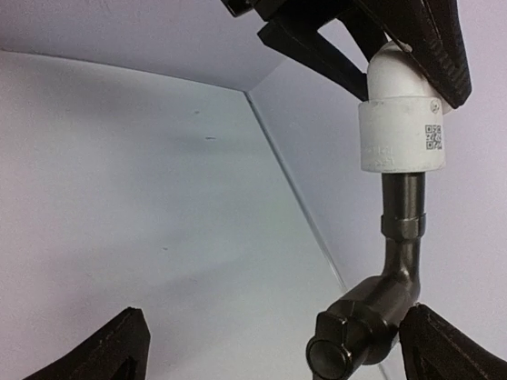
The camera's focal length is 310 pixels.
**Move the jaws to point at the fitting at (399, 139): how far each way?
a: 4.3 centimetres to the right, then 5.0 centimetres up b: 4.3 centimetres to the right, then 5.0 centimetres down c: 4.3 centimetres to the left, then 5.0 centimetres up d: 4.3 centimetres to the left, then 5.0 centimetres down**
a: 4.3 centimetres to the right, then 5.0 centimetres up

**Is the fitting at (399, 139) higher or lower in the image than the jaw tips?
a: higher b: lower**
a: higher

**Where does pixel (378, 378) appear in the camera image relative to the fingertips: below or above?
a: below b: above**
a: below

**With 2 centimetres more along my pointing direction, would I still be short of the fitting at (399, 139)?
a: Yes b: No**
a: Yes

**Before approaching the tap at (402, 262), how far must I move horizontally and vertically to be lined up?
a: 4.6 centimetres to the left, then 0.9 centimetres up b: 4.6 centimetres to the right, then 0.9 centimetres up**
b: 4.6 centimetres to the right, then 0.9 centimetres up

